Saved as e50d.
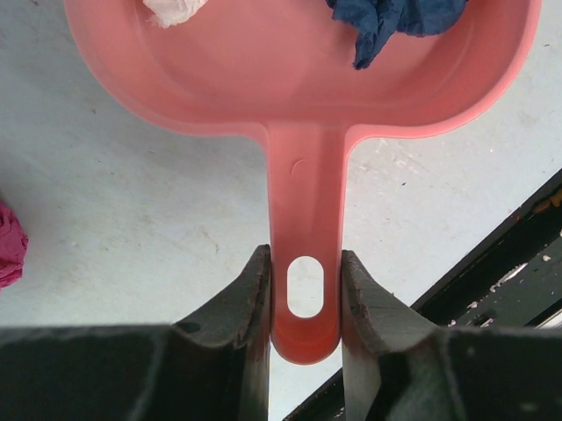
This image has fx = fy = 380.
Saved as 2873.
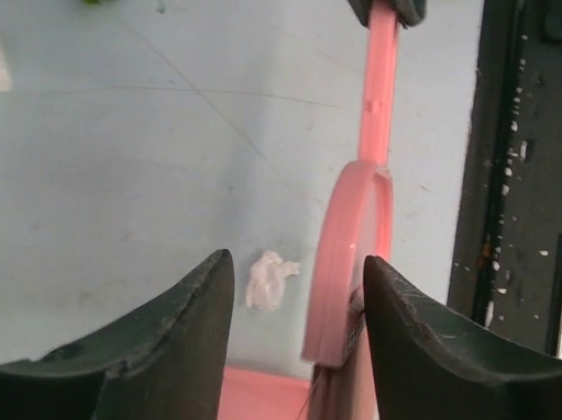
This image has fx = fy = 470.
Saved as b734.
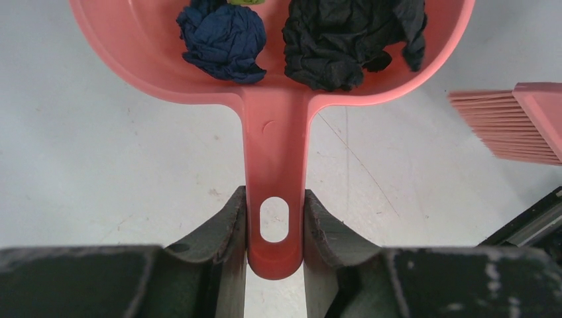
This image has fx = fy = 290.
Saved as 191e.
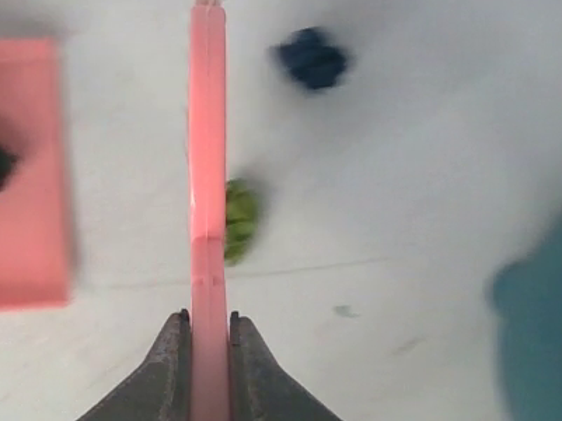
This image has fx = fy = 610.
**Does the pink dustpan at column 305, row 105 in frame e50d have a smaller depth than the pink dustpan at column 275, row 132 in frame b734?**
Nope.

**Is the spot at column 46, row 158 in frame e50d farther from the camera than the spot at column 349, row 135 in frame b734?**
Nope.

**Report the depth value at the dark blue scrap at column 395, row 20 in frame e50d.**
12.4 centimeters.

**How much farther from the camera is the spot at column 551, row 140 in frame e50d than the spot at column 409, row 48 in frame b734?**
5.4 centimeters.

